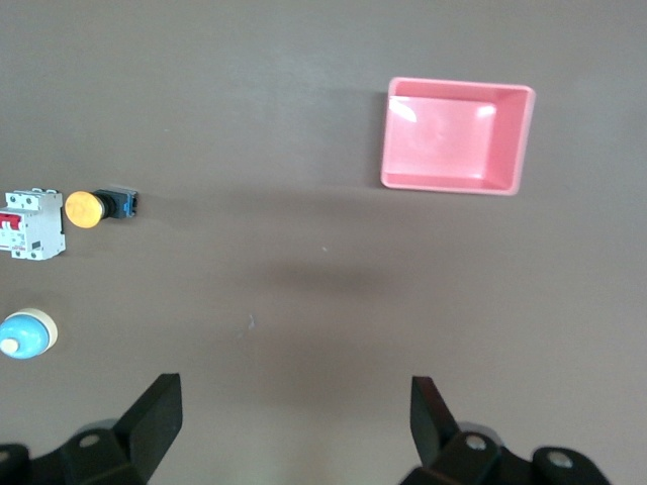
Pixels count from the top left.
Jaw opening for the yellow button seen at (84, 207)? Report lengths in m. 0.040 m
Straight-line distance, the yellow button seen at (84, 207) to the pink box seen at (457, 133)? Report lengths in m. 0.427 m
